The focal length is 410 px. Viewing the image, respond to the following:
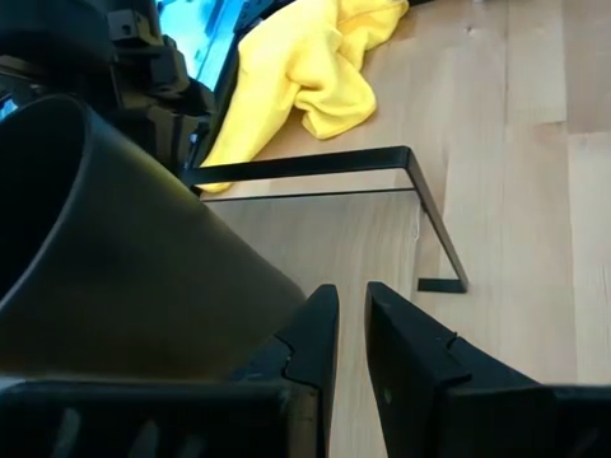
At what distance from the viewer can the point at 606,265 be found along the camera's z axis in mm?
284

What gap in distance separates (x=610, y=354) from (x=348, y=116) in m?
0.313

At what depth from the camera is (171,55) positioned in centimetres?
20.0

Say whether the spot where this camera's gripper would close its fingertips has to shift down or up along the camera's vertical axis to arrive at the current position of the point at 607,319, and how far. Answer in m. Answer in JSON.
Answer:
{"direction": "down", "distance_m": 0.041}

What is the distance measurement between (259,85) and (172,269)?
0.406 metres

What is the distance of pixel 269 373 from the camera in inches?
2.42

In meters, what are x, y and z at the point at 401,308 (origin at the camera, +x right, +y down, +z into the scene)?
(0.020, 0.017, 0.086)

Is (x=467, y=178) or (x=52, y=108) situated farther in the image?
(x=467, y=178)

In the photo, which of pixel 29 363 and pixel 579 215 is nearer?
pixel 29 363

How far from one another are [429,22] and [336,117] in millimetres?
164

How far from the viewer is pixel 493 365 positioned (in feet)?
0.204

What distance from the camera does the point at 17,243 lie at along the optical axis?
0.469 ft

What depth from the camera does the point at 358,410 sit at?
173 mm

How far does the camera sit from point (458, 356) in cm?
6.5

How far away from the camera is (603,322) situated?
0.270 meters

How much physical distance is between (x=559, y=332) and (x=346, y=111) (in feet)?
0.945

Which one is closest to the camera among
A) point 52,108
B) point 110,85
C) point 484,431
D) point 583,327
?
point 484,431

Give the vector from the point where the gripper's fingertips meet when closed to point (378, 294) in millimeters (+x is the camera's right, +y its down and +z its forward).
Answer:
(5, -5, -13)

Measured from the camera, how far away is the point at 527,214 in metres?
0.325

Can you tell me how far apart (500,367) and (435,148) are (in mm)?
358

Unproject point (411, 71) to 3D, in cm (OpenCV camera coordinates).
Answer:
(11.7, -17.3, 45.0)

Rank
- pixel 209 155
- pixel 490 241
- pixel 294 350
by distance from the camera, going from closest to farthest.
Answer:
pixel 294 350
pixel 490 241
pixel 209 155

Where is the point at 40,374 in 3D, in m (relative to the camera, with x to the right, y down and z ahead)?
(-0.068, 0.037, 0.105)

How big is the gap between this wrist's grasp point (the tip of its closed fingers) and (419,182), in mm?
101

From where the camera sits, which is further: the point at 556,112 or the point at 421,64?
the point at 421,64

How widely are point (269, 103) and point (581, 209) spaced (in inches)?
12.53

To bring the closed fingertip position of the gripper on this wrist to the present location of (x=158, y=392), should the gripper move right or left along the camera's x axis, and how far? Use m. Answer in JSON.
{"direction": "left", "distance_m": 0.025}
